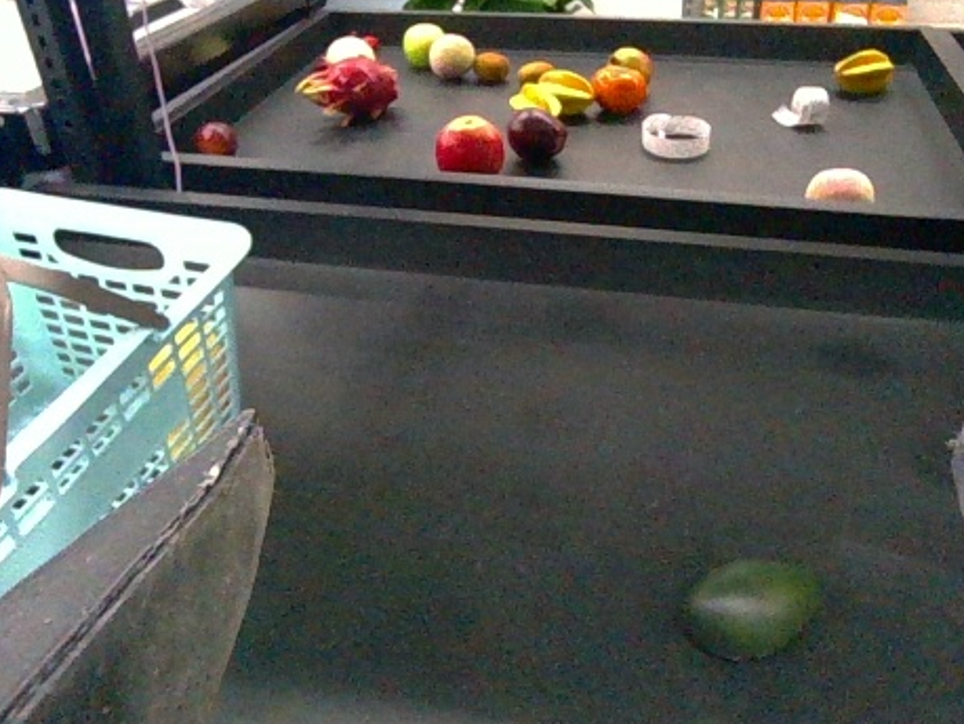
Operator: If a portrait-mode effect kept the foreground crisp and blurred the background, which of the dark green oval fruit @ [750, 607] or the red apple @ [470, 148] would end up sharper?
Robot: The dark green oval fruit.
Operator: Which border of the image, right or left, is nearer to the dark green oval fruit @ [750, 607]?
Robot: Right.
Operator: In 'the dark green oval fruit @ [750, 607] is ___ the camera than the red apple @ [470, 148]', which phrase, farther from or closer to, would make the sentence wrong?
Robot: Farther from.
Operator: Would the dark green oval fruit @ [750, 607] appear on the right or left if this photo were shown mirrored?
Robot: Left.
